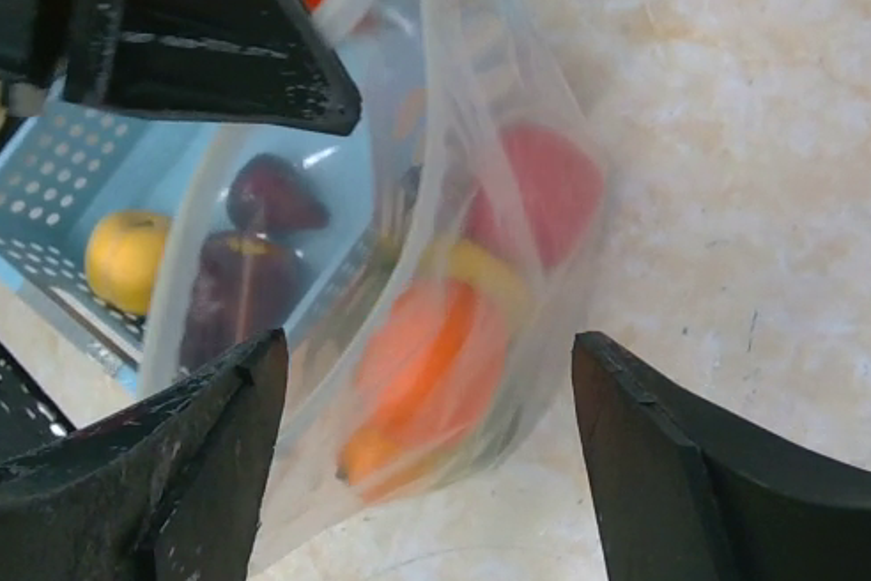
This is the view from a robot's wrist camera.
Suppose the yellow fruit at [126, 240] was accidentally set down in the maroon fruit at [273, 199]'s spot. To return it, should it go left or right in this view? left
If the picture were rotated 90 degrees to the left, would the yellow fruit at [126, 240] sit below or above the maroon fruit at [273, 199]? below
